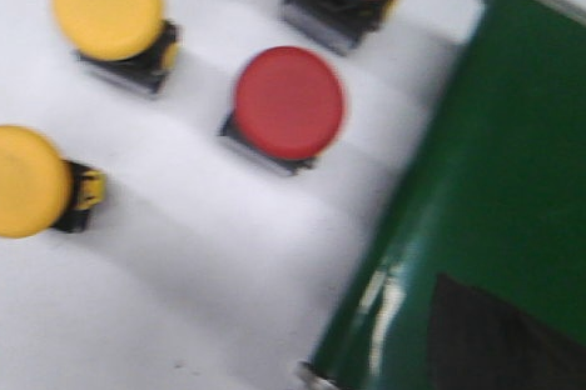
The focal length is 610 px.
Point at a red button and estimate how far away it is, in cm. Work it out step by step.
Pixel: (288, 91)
Edge pixels: (289, 48), (289, 159)
Span in pixels = 159 - 48 = 111 px
Physical span ~ 3.7 cm
Distance from the camera = focal length * physical span / span in pixels = 610 * 3.7 / 111 = 20.3 cm
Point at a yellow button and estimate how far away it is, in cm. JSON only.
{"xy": [13, 181], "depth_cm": 20.1}
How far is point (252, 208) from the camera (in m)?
0.275
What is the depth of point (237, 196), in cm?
27.6
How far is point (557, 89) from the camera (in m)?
0.210
